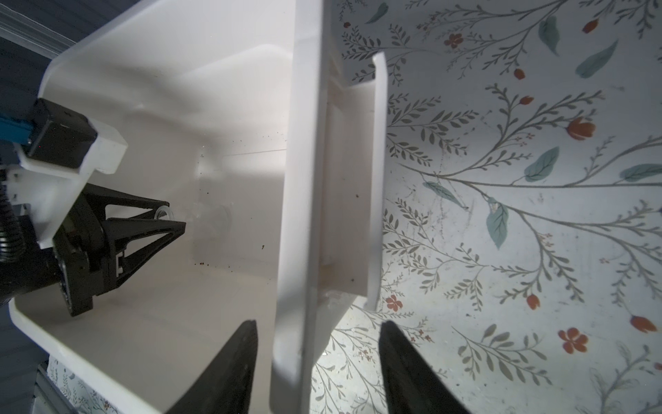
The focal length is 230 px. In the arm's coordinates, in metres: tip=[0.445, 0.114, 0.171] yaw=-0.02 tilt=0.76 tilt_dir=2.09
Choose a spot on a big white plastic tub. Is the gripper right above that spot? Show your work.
Big white plastic tub: pixel (214, 82)
Where the gripper would land: (316, 334)
Error right in the picture ≈ -0.130 m
Error up in the picture ≈ 0.177 m
Picture right, in the arm's axes = (cos(yaw), sin(yaw)) = (cos(-0.02), sin(-0.02)) = (1.000, -0.020)
Picture up, in the arm's axes = (-sin(yaw), cos(yaw)) = (0.020, 1.000)
Move = error right * picture right + error up * picture up = -0.130 * (1.000, -0.020) + 0.177 * (0.020, 1.000) = (-0.126, 0.180) m
Target = tip + move = (0.445, 0.114) + (-0.126, 0.180) = (0.319, 0.294) m
Distance to move = sqrt((-0.126)^2 + 0.180^2) = 0.220 m
Lined up (within 0.02 m)? 0.220 >= 0.02, so no
